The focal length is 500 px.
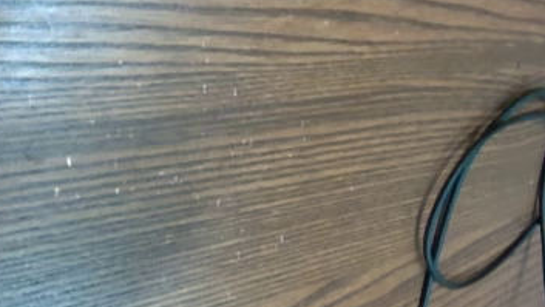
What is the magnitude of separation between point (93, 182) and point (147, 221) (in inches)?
1.00

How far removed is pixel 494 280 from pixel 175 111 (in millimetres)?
258

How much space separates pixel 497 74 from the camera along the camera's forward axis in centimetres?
27.8

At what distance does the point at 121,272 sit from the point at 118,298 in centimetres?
1.1

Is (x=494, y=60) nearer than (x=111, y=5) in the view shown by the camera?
No

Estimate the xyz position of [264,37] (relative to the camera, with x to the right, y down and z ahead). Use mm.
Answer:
(-3, -43, 193)

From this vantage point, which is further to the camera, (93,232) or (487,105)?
(487,105)

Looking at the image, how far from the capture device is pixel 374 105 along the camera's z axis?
9.14 inches

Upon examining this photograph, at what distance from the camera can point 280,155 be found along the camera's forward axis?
0.685ft

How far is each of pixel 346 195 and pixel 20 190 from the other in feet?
0.459

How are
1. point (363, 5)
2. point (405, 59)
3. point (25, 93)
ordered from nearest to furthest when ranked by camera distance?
point (25, 93)
point (363, 5)
point (405, 59)

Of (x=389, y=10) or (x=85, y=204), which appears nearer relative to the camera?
(x=85, y=204)

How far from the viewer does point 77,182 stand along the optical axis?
16.4 centimetres

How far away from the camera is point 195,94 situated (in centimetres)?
18.2

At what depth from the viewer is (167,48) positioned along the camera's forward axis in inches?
6.78

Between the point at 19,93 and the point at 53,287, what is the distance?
0.219 ft

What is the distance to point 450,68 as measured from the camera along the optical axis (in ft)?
0.837

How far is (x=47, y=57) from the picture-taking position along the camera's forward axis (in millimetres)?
152

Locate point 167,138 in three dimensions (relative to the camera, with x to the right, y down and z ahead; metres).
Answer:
(-0.038, -0.005, 0.179)

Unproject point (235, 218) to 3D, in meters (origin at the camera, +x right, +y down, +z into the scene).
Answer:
(-0.015, 0.027, 0.203)

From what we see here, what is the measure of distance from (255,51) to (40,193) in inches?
3.60

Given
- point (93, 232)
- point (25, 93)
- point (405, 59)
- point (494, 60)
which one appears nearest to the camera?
point (25, 93)

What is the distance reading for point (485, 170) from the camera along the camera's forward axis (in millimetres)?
294
